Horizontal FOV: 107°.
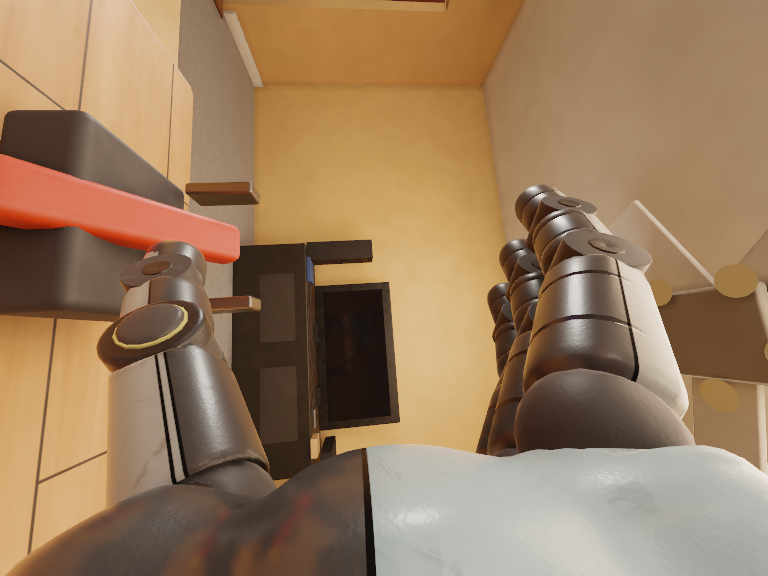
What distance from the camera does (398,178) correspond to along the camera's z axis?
3207 mm

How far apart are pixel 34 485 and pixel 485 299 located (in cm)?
314.5

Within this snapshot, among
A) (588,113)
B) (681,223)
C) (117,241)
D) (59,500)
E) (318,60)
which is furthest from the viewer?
(318,60)

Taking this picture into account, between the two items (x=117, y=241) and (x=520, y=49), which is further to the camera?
(x=520, y=49)

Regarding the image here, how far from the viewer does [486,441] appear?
103mm

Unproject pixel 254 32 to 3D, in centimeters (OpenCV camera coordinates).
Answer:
(-122.6, -242.0, 271.2)

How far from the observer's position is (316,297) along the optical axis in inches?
106.63

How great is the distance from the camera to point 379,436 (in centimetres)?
273.5

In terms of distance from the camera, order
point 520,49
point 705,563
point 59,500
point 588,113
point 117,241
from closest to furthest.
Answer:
point 705,563
point 117,241
point 59,500
point 588,113
point 520,49

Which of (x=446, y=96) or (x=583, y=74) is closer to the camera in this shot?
(x=583, y=74)

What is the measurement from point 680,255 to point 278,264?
8.136 feet

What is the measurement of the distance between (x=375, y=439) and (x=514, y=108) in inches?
139.15

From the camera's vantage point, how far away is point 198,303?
0.110 m

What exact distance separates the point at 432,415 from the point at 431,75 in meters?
3.739

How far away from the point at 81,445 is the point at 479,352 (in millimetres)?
3028

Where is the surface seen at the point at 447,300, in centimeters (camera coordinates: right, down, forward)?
(66.9, 13.2, 301.7)

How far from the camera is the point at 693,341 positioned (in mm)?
1176

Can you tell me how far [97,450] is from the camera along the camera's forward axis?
0.255 m

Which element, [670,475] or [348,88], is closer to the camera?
[670,475]

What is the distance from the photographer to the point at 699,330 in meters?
1.153

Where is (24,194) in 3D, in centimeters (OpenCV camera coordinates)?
(-19.3, -5.0, 15.4)

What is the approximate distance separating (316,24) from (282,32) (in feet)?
1.116

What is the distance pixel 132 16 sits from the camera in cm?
33.0
